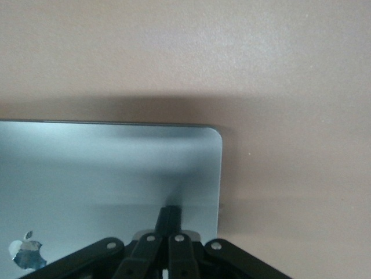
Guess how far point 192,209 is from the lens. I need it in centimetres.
Roughly 16.4 centimetres
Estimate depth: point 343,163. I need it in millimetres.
Roughly 160 millimetres
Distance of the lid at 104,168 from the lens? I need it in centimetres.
Roughly 16.1 centimetres
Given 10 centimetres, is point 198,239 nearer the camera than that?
No
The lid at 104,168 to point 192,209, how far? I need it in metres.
Roughly 0.070 metres
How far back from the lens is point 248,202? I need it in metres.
Roughly 0.171 metres
